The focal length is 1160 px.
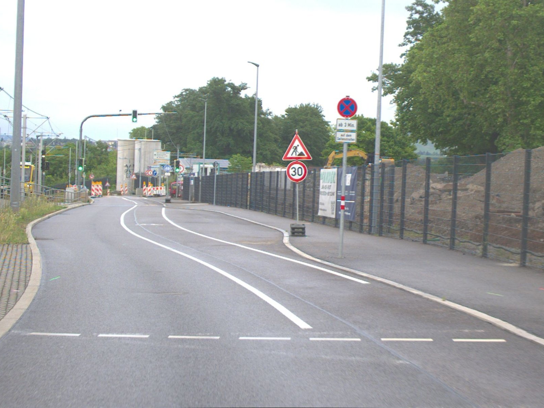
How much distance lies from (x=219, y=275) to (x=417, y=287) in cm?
376

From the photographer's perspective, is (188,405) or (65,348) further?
(65,348)

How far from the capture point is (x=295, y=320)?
12.9 m

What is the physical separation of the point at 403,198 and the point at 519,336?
20.4 meters

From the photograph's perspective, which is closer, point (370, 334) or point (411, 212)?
point (370, 334)

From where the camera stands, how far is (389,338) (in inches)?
450

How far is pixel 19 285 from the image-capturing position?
16.6m

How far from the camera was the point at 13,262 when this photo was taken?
2069cm

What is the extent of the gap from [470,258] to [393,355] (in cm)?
1284

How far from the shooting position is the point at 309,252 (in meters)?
24.9

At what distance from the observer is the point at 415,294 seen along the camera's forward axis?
15.8 metres

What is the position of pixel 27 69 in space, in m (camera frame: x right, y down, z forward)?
(-8.79, -4.78, 41.83)

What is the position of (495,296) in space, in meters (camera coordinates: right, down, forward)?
(2.95, 1.21, 15.37)

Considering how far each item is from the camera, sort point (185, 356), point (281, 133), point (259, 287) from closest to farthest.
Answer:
point (185, 356)
point (259, 287)
point (281, 133)

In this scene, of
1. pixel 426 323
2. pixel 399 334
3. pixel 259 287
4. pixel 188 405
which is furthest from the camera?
pixel 259 287

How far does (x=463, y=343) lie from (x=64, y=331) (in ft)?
13.1

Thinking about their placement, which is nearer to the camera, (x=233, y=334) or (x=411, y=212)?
(x=233, y=334)

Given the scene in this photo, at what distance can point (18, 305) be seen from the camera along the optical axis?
1398cm

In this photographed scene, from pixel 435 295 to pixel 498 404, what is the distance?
7.16 m

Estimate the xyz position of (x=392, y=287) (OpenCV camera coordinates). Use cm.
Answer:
(175, 120, 1690)

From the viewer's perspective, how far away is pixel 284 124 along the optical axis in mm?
32797

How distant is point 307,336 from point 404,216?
20929 millimetres

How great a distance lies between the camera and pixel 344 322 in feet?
41.6
